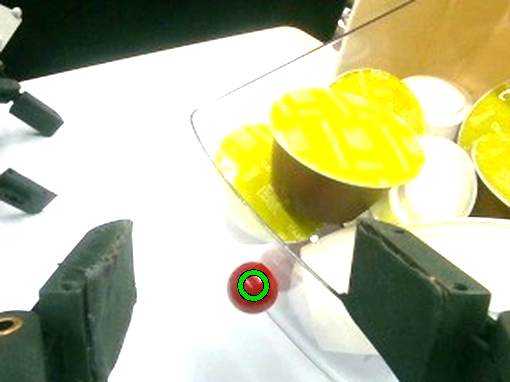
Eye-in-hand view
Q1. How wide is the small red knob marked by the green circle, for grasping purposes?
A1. The small red knob marked by the green circle: about 0.7 in.

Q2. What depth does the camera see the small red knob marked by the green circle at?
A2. Close to 5.0 in.

